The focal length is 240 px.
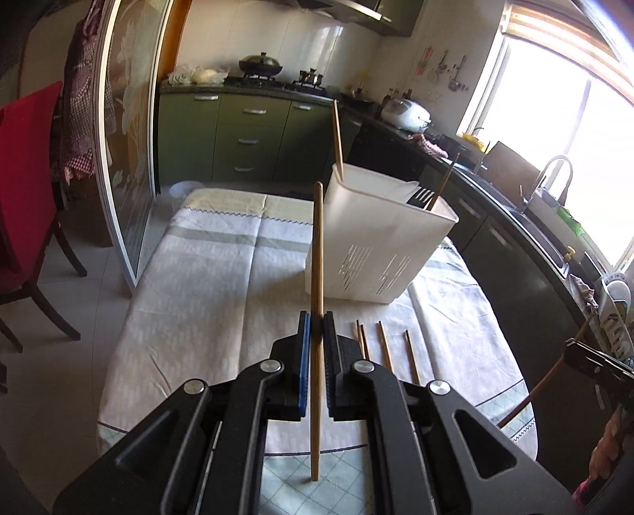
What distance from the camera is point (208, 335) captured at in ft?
0.766

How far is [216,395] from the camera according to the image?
0.068m

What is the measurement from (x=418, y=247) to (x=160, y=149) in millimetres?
1668

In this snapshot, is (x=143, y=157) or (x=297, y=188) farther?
(x=297, y=188)

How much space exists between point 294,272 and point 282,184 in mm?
1669

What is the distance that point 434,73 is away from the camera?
1288 mm

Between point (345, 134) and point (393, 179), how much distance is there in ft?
4.941

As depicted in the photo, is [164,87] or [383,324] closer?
[383,324]

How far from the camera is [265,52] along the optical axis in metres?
1.390

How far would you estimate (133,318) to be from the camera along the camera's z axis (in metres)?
0.213

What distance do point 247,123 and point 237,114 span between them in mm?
92

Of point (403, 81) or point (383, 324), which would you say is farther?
point (403, 81)

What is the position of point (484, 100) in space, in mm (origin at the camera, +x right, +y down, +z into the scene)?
(1170, -1102, 1102)

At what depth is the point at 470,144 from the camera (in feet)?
4.034

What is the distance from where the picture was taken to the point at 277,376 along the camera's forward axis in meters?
0.075

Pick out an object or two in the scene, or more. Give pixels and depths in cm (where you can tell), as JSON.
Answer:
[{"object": "light wooden chopstick", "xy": [317, 258], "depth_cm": 14.1}, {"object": "glass sliding door", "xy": [127, 139]}, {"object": "white utensil holder", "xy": [377, 254], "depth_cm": 26.0}]

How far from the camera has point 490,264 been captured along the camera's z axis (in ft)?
2.514

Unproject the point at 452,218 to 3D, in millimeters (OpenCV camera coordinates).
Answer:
(147, -43, 230)
